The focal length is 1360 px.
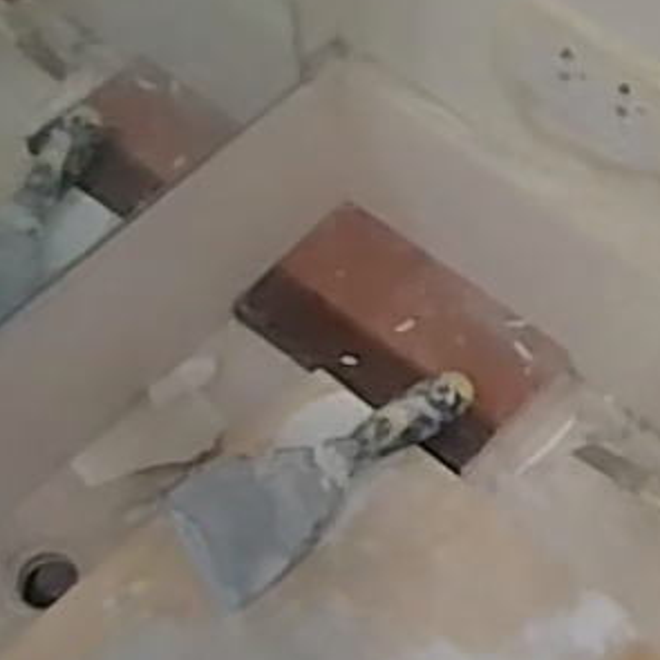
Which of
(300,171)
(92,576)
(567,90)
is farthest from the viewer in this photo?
(300,171)

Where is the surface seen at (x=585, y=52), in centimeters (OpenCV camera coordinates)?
(13.7, -14.9, 73.2)

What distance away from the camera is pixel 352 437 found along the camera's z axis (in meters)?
0.85

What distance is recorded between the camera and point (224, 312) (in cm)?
91.6

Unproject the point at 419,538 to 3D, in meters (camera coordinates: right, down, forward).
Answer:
(0.055, 0.128, 0.829)

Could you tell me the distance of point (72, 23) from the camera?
3.620 ft

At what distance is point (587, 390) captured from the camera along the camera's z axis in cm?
90.3

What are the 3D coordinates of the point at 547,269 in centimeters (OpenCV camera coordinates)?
(14.0, -3.9, 87.2)

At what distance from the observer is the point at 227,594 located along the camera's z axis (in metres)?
0.81

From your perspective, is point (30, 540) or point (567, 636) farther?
point (30, 540)

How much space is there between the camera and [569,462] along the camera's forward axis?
87.4 centimetres

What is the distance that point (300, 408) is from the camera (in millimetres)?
884

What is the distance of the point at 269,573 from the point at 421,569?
0.301ft

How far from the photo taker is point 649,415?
2.906ft

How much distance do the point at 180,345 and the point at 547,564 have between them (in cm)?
27.6

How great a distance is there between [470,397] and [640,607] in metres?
0.17

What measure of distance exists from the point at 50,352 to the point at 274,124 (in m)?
0.20

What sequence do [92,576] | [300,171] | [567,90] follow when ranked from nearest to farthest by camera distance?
[567,90] < [92,576] < [300,171]

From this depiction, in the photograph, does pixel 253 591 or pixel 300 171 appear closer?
pixel 253 591

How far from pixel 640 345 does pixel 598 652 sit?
0.20 m

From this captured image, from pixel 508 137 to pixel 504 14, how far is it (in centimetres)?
8.4

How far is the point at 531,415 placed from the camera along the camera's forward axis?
885 millimetres

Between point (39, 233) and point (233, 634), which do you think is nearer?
point (233, 634)
